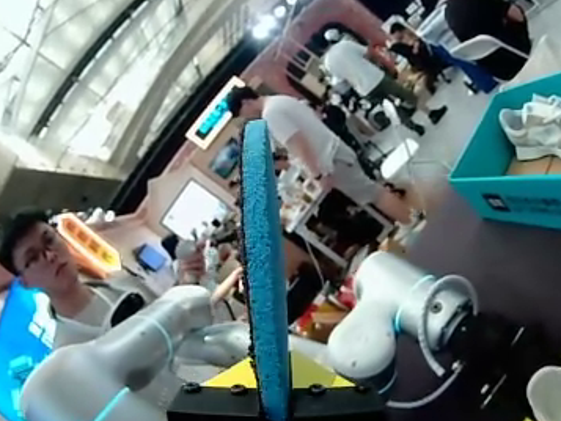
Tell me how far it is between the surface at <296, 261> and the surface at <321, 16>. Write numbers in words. five hundred sixty-eight centimetres
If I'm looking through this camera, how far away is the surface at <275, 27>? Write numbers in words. six hundred sixty-three centimetres
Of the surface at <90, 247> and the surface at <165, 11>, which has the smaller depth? the surface at <90, 247>
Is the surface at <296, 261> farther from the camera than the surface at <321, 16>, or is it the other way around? the surface at <321, 16>
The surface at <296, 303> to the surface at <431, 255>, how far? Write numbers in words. one hundred eighty centimetres
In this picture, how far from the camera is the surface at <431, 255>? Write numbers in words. seventy-nine centimetres
